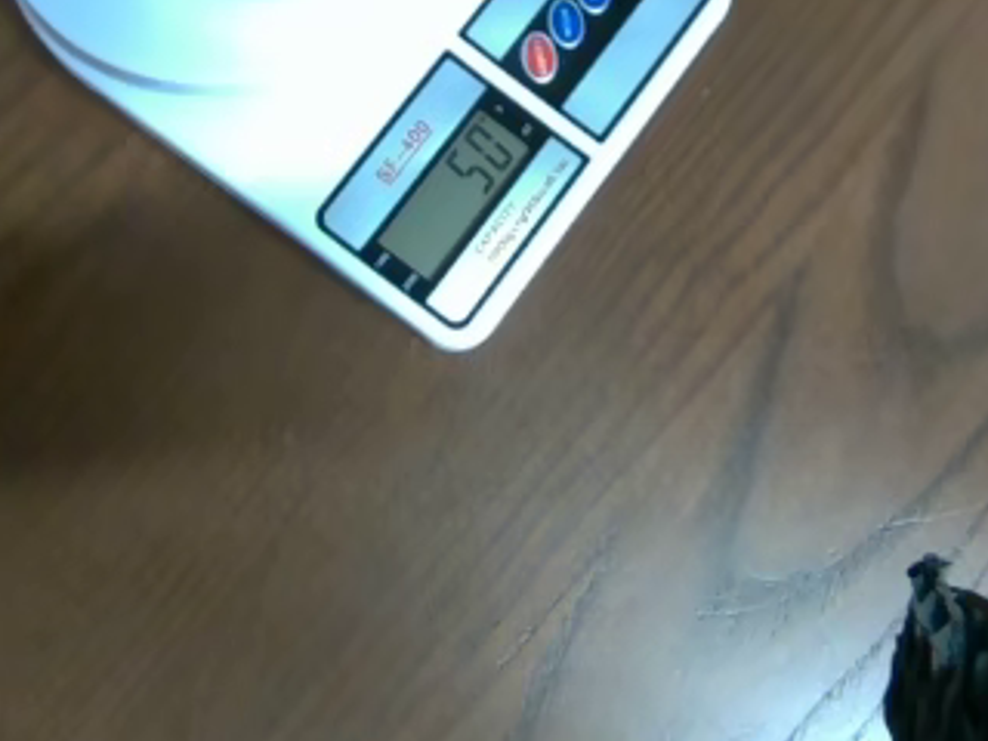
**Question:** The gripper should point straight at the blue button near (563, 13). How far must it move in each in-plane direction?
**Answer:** Go 4 cm right and 1 cm up.

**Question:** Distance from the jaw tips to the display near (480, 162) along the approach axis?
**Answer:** 22 cm along the approach axis.

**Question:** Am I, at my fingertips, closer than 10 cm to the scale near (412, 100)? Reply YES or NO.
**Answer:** NO

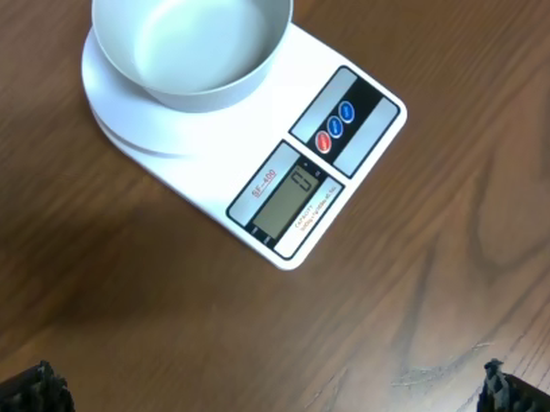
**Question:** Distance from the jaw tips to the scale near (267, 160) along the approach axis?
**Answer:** 23 cm along the approach axis.

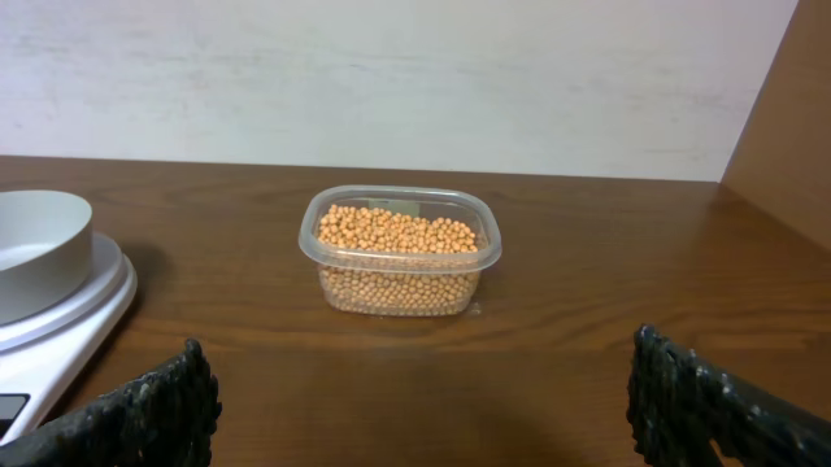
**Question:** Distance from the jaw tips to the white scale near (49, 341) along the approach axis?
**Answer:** 15 cm along the approach axis.

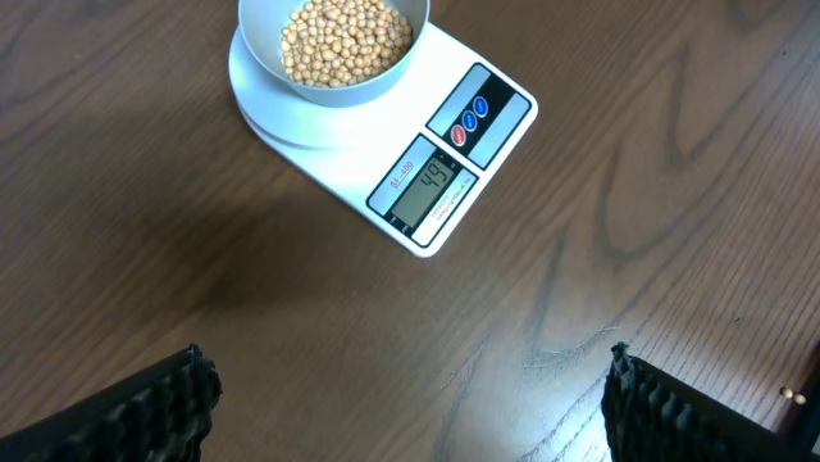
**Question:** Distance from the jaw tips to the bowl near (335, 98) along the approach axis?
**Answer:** 21 cm along the approach axis.

